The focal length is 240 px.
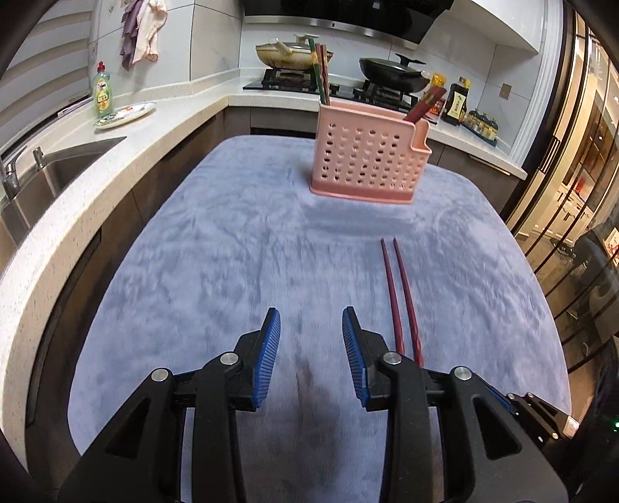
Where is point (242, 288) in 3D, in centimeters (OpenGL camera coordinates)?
(-7.1, -3.9, -24.3)

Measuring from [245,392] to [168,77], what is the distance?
36.64 inches

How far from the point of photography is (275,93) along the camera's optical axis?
0.667 meters

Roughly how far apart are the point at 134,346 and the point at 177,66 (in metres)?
0.840

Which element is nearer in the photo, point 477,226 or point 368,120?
point 368,120

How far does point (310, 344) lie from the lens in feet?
0.693

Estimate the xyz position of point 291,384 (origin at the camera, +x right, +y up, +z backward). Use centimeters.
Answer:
(-1.6, -11.5, -18.3)

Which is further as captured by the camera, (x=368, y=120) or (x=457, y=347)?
(x=368, y=120)

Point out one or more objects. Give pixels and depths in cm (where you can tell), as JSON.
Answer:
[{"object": "holder", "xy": [368, 158], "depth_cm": 32.9}, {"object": "plate", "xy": [126, 115]}, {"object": "sink", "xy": [50, 177]}, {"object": "dish soap bottle", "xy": [103, 90]}, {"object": "white counter", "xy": [94, 185]}]

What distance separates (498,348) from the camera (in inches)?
8.32

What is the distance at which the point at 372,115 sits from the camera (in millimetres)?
275

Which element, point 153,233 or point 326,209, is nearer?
point 153,233

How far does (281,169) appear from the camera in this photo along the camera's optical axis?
0.422 m

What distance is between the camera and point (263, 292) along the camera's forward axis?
24.3 cm

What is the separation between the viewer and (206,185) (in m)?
0.365

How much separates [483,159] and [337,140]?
0.832m

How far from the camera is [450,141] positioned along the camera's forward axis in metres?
0.708

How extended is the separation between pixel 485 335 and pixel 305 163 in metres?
0.425
